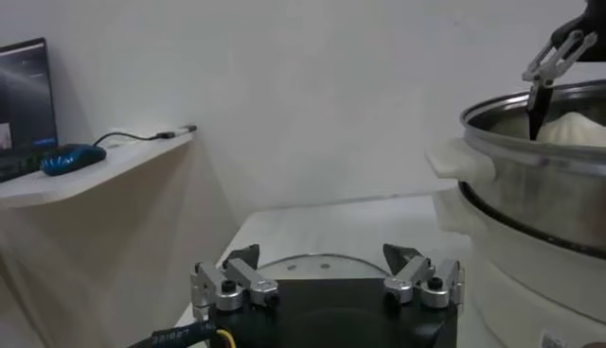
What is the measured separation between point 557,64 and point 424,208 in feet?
1.126

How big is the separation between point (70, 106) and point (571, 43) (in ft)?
3.078

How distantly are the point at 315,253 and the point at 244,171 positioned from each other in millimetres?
287

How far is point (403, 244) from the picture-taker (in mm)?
506

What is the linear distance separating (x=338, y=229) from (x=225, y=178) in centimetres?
30.4

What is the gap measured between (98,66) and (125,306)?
27.31 inches

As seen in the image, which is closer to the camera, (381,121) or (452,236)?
(452,236)

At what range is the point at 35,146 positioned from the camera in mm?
697

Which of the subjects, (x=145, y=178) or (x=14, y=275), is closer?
(x=145, y=178)

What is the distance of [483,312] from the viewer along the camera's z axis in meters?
0.332

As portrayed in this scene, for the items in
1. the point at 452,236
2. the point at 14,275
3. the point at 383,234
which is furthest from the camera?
the point at 14,275

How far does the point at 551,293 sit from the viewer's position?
24.0 cm

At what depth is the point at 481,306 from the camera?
33.7cm

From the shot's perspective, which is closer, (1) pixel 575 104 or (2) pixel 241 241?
(1) pixel 575 104

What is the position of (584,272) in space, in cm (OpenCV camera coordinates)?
(19.1, 6.6, 21.1)

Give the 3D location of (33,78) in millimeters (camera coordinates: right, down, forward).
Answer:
(-615, -221, 695)

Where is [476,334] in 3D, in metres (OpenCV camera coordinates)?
(0.182, 0.167, 0.327)

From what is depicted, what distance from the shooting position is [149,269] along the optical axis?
0.871 metres

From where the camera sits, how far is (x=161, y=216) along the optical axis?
800 millimetres

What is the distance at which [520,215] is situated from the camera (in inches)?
9.59

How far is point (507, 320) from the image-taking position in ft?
0.945

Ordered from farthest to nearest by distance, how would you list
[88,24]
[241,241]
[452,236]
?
1. [88,24]
2. [241,241]
3. [452,236]

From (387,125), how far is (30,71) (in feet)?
2.628
